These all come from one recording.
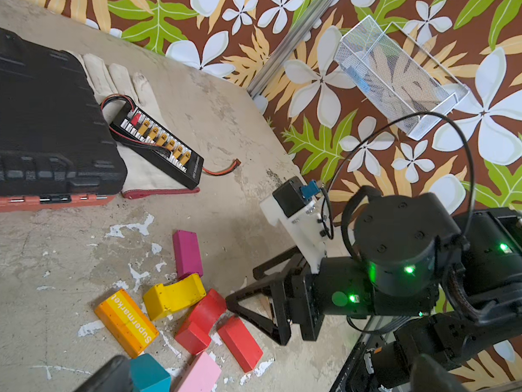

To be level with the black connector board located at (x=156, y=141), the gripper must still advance 35 centimetres.
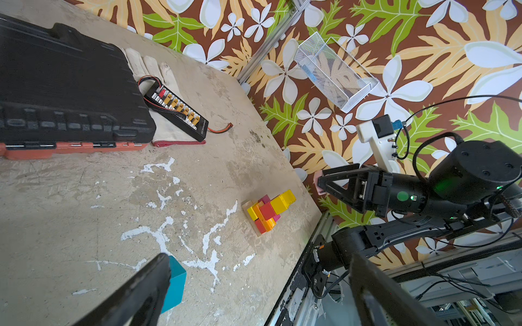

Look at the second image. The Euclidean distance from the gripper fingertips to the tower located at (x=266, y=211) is 30 centimetres.
